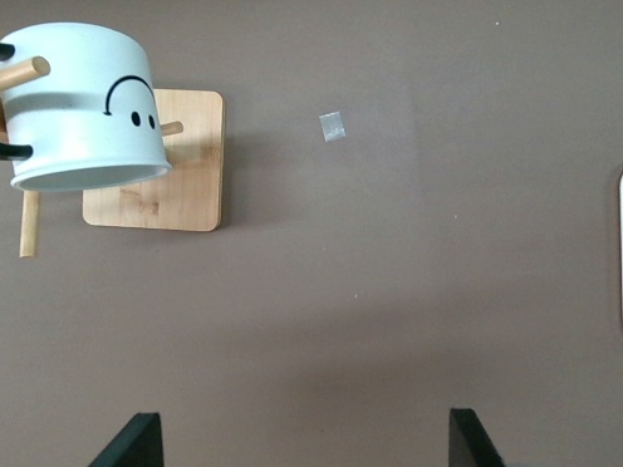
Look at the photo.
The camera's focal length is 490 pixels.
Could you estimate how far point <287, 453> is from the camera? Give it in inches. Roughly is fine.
23
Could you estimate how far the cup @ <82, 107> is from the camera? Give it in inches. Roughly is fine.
11
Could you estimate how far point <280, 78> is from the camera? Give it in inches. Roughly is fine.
22
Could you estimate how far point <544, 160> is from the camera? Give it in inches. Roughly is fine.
21
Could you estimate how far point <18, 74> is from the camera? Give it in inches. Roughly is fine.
10
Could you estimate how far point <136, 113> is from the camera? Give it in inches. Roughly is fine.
12
